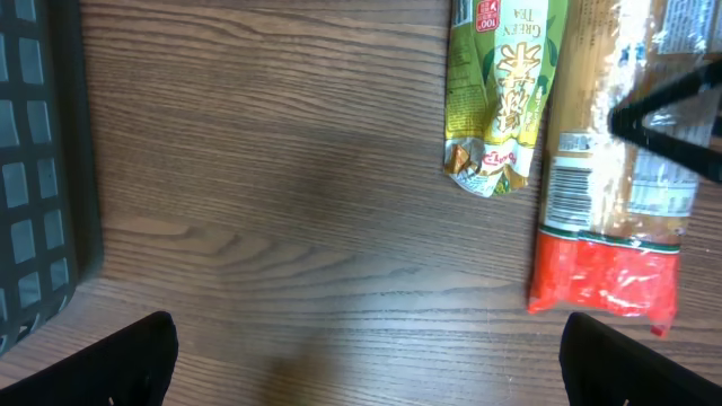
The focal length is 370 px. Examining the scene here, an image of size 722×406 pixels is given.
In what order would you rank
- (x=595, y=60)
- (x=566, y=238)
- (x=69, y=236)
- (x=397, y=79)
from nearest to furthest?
(x=595, y=60), (x=566, y=238), (x=397, y=79), (x=69, y=236)

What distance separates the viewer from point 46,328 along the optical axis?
347 mm

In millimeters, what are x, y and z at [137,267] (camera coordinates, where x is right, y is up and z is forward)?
(-196, -55, 315)

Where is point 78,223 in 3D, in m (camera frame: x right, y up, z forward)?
(-0.221, -0.015, 0.281)

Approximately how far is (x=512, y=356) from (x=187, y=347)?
0.913 feet

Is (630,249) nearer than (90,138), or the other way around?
(630,249)

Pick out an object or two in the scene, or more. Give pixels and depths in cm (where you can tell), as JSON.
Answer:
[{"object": "grey mesh basket", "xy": [34, 169]}, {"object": "green tea packet", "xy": [508, 90], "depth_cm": 19.3}]

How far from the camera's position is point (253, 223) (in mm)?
288

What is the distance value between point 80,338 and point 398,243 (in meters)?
0.319

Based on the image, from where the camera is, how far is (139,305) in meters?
0.324

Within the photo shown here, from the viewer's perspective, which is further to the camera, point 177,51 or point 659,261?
point 177,51

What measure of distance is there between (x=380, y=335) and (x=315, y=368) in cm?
6.7

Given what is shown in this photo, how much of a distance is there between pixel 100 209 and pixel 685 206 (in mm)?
412

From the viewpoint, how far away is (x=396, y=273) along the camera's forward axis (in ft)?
0.922

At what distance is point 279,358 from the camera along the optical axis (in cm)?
31.6

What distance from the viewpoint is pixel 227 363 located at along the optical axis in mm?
326

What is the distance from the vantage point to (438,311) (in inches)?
11.17

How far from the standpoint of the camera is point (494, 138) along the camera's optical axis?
206 millimetres
